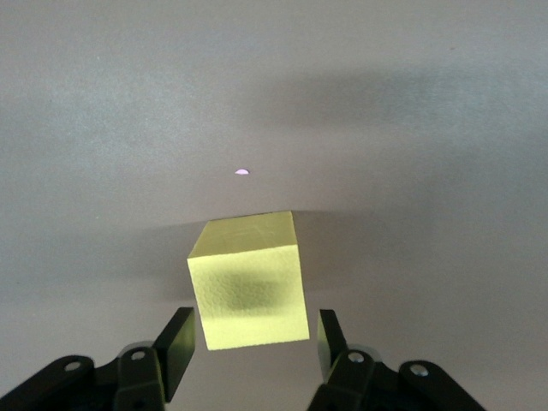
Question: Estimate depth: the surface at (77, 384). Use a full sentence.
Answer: In this image, the depth of the surface at (77, 384) is roughly 9.9 cm.

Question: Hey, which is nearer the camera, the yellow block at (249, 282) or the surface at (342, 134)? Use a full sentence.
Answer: Of the two, the yellow block at (249, 282) and the surface at (342, 134), the one nearest the camera is the yellow block at (249, 282).

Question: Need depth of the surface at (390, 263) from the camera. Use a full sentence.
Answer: The estimated depth of the surface at (390, 263) from the camera is 25.1 cm.

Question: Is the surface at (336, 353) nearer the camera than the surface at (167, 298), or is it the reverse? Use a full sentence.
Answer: Of the surface at (336, 353) and the surface at (167, 298), the one in front from the camera's view is the surface at (336, 353).

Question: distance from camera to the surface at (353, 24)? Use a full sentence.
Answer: The surface at (353, 24) has a depth from the camera of 20.5 cm.

